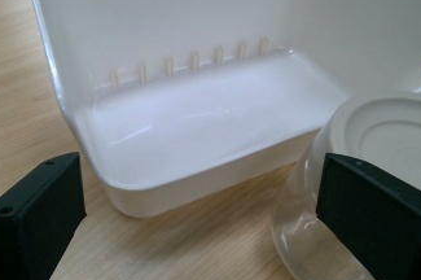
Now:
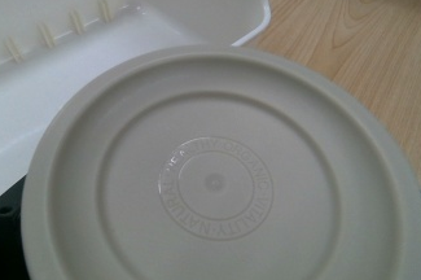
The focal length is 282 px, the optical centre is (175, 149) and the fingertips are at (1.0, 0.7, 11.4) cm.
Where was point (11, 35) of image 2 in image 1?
[198, 50]
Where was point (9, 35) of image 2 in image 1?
[197, 50]
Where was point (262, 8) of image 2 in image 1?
[420, 76]
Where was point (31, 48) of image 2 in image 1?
[207, 62]
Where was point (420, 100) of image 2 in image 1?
out of view
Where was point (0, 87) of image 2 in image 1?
[179, 85]
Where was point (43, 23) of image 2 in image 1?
[220, 47]
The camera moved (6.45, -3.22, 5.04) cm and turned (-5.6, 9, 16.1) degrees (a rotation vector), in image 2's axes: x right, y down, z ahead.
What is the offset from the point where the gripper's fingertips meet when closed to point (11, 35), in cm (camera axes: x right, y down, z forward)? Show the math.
In image 1: (198, 50)
Lens distortion: small
Without the rotation = (198, 50) rotated by (5.6, -9, -16.1) degrees = (120, 21)
Shift in x = 120 - 11 = 109 px
Pixels from centre = 120 - 175 = -55 px
Depth = (focal length * move right - pixels from centre * move ahead) / shift = (282 * 6.45 - (-55) * 5.04) / 109 = (1818.9 - (-277.2)) / 109 = 2096.1 / 109 = 19.2 cm
Right of the camera = (x - centre x) * depth / focal length = (11 - 175) * 19.2 / 282 = -11.2 cm
Down from the camera = (y - centre y) * depth / focal length = (35 - 149) * 19.2 / 282 = -7.8 cm
Offset = (right, down, depth) - fingertips = (-11.2, -7.8, 19.2) - (1.0, 0.7, 11.4) = (-12.2, -8.5, 7.8) cm
If I closed now, would that point be between the fingertips? no
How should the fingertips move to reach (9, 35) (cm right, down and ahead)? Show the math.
In image 1: (197, 50)
Lens distortion: small
Without the rotation = (197, 50) rotated by (5.6, -9, -16.1) degrees = (119, 21)
Shift in x = 119 - 9 = 110 px
Pixels from centre = 119 - 175 = -56 px
Depth = (focal length * move right - pixels from centre * move ahead) / shift = (282 * 6.45 - (-56) * 5.04) / 110 = (1818.9 - (-282.24)) / 110 = 2101.14 / 110 = 19.1 cm
Right of the camera = (x - centre x) * depth / focal length = (9 - 175) * 19.1 / 282 = -11.2 cm
Down from the camera = (y - centre y) * depth / focal length = (35 - 149) * 19.1 / 282 = -7.7 cm
Offset = (right, down, depth) - fingertips = (-11.2, -7.7, 19.1) - (1.0, 0.7, 11.4) = (-12.2, -8.4, 7.7) cm
If I closed now, would that point be between the fingertips? no
